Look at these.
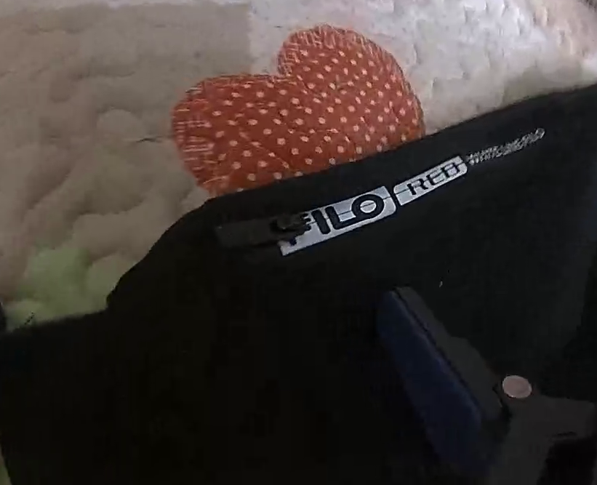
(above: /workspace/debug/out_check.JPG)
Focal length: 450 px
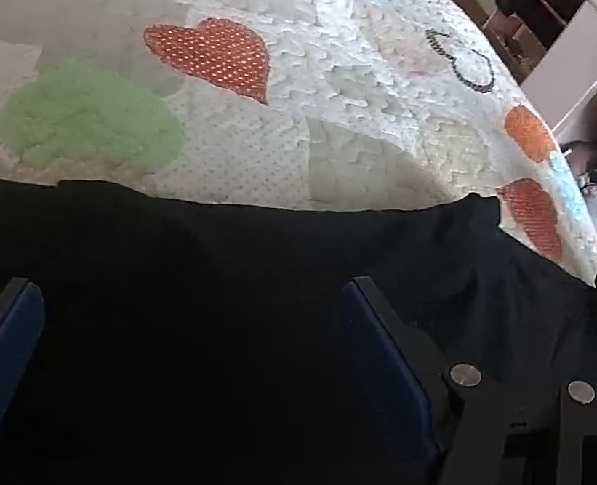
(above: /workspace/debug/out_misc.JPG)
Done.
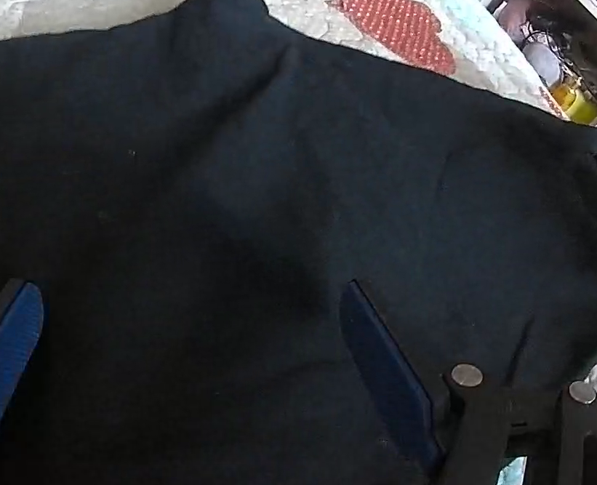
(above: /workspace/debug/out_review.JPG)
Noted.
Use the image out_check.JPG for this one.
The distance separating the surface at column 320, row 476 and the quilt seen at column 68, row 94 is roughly 13.3 centimeters.
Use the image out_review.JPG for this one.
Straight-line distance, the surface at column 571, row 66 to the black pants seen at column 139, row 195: 154.5 centimeters.
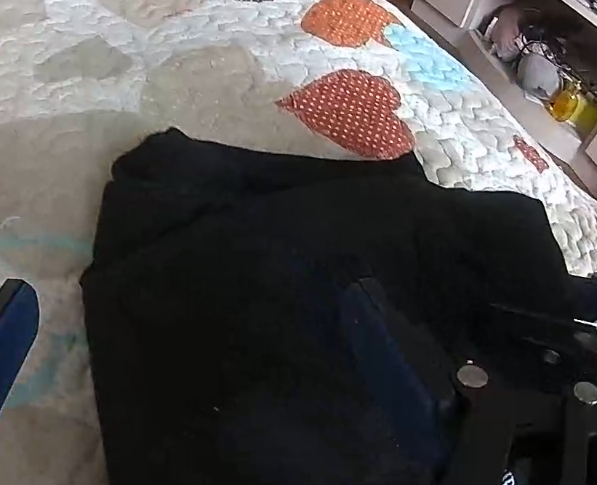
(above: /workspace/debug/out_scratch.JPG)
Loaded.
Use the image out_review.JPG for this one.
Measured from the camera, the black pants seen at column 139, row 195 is 13.3 centimeters away.
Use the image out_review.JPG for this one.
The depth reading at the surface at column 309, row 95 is 18.5 centimeters.
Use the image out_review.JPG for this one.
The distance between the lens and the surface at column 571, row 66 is 120.9 centimeters.
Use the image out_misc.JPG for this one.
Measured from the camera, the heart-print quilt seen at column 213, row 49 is 28.5 centimeters away.
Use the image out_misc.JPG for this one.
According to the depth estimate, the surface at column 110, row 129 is 21.3 centimeters from the camera.
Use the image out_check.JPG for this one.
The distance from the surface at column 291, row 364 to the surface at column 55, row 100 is 10.3 centimeters.
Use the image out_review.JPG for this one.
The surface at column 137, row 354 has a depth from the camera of 11.3 centimeters.
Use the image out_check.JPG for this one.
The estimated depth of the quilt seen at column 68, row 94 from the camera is 11.8 centimeters.
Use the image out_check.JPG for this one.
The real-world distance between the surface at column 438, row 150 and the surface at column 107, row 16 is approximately 12.7 centimeters.
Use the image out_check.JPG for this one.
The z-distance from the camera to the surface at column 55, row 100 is 11.6 centimeters.
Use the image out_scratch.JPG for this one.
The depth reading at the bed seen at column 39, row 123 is 23.2 centimeters.
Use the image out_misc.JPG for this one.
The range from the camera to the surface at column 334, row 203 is 26.2 centimeters.
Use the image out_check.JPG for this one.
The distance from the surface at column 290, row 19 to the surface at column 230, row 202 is 8.2 centimeters.
